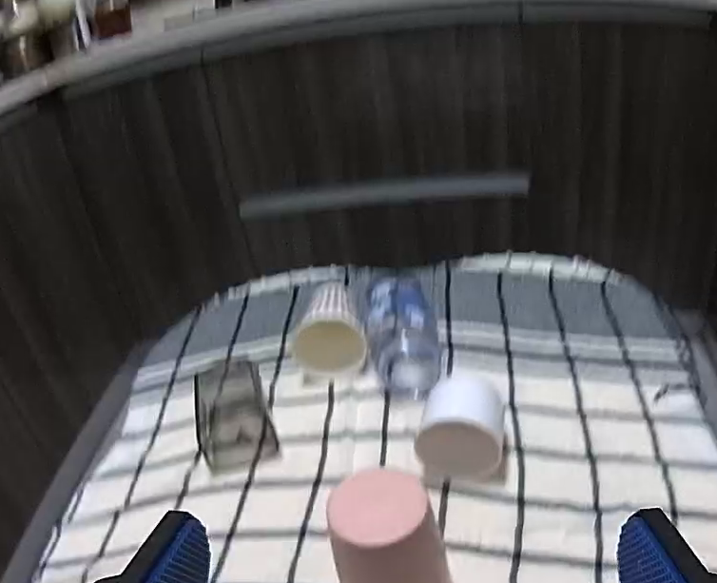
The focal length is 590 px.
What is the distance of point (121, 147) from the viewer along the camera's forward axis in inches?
46.12

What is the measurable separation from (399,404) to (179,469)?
0.705 feet

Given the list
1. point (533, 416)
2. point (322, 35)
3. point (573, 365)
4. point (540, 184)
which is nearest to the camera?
point (533, 416)

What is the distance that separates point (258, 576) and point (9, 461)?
32.59 inches

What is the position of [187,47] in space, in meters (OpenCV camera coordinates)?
(-0.335, -0.478, 1.039)

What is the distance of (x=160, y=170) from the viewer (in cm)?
119.3

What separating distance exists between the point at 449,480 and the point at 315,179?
825 millimetres

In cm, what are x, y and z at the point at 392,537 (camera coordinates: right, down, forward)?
(1.6, 12.8, 28.7)

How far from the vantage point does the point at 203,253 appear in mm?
1290

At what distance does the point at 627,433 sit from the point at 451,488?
0.160 metres

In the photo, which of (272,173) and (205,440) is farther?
(272,173)

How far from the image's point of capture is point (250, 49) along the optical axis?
1032 millimetres

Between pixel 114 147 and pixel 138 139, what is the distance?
0.216 ft

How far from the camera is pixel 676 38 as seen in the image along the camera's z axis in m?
0.888

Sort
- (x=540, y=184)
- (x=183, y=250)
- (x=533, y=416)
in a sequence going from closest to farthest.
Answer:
(x=533, y=416) < (x=540, y=184) < (x=183, y=250)

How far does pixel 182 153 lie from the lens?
1.167 metres

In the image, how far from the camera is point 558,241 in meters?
1.152

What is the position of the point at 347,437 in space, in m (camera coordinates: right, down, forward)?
(-0.011, 0.129, 0.511)

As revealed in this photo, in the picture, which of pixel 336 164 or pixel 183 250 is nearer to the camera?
pixel 336 164

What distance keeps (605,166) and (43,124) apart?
116.3 cm

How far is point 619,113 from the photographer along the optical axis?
3.247 feet

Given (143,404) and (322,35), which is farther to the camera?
(322,35)

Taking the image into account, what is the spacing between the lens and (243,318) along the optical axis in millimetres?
713
